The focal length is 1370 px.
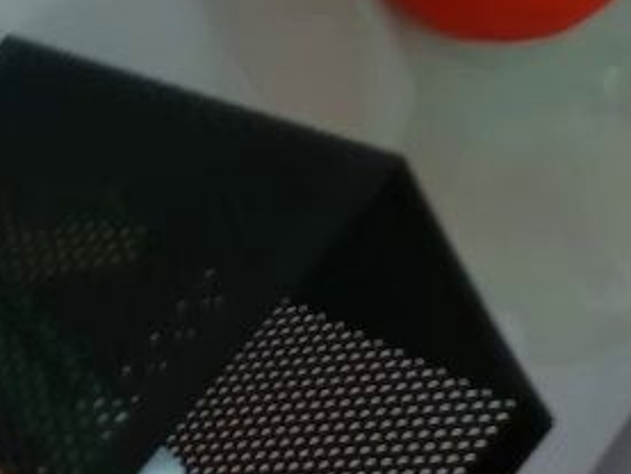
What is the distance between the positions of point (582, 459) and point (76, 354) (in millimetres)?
287

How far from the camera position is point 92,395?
187 mm

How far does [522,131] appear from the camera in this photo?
37.9 centimetres

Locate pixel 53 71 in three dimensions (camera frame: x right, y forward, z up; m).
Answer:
(-0.046, 0.246, 0.029)

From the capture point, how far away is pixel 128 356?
0.19 metres

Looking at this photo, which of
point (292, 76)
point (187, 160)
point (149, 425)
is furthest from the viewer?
point (292, 76)

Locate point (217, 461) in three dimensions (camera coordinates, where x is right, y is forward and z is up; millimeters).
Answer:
(-19, 260, -43)

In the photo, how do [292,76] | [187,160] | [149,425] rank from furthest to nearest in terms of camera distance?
[292,76]
[187,160]
[149,425]

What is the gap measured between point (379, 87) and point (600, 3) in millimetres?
58

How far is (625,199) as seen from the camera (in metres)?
0.41

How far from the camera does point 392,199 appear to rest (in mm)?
204

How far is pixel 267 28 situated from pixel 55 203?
11.1cm

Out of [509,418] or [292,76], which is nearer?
[509,418]

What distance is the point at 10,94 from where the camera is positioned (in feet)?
0.81

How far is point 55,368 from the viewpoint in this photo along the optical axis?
19.4cm

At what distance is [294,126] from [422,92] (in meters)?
0.15

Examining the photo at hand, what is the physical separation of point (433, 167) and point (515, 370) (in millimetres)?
135

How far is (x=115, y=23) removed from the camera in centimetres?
29.0

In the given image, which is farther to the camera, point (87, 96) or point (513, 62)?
point (513, 62)

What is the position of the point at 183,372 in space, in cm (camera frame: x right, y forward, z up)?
(-1.8, 18.2, -1.8)

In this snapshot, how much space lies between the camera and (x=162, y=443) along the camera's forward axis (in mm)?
176

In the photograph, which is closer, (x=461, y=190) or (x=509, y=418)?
(x=509, y=418)
